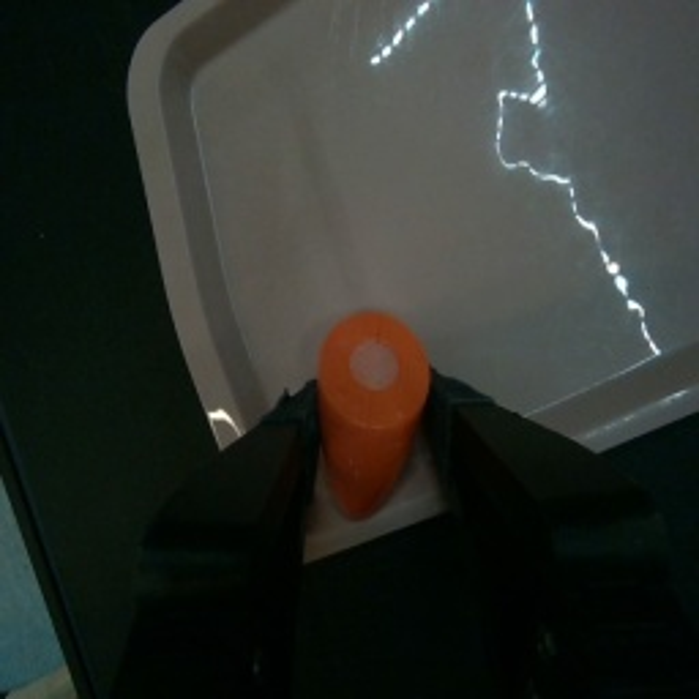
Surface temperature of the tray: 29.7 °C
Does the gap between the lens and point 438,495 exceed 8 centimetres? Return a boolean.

True

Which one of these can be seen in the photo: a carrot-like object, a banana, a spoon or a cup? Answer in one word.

Carrot

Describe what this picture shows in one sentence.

Two dark gripper fingers are on either side of an orange, carrot-shaped object at the edge of a pale, shiny tray on a dark surface.

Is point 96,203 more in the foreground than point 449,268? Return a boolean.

False

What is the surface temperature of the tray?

29.7 °C

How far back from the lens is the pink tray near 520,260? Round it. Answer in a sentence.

The pink tray near 520,260 appears at a camera distance of 15 centimetres.

